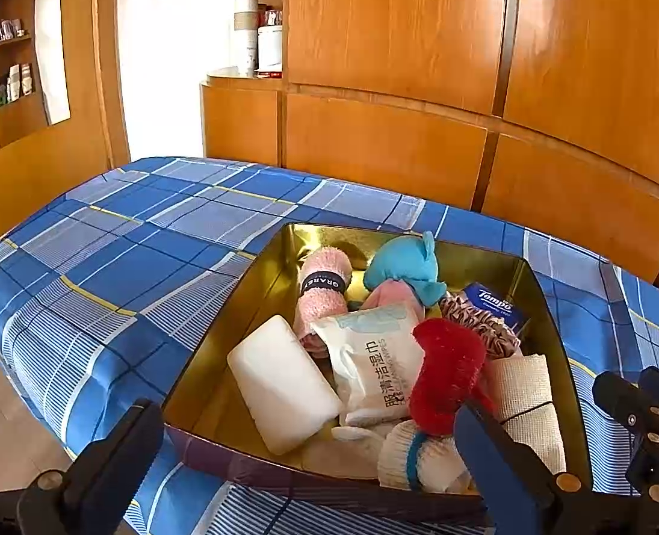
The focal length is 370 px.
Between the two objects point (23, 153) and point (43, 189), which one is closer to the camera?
point (23, 153)

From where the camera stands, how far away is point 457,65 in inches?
19.07

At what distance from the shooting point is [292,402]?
22.8 centimetres

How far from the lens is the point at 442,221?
1.729 feet

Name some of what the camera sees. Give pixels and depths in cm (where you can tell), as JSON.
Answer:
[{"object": "red sock", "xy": [449, 371], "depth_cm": 20.6}, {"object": "pink rolled towel", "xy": [324, 290], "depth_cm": 31.2}, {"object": "blue plush", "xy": [404, 263], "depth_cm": 31.9}, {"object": "mirror", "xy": [9, 55]}, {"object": "white sponge", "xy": [284, 384], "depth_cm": 23.9}, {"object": "gold-lined box", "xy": [215, 357], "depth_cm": 26.5}]

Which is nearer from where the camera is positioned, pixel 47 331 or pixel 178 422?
pixel 178 422

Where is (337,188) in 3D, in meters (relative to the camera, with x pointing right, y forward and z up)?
(0.015, 0.605, 0.131)

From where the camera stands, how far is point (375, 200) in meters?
0.574

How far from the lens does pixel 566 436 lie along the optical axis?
7.89 inches

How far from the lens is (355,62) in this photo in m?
0.553

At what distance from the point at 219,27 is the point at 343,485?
1431mm

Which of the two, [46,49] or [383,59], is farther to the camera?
[46,49]

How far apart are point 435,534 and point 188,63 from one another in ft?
5.235

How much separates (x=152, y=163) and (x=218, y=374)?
0.624 m

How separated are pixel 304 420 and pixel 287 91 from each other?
600mm

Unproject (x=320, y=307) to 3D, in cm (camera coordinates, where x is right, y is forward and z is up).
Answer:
(-0.7, 29.4, -3.2)

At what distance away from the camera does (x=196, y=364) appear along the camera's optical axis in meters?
0.235

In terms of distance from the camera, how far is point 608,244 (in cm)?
49.3
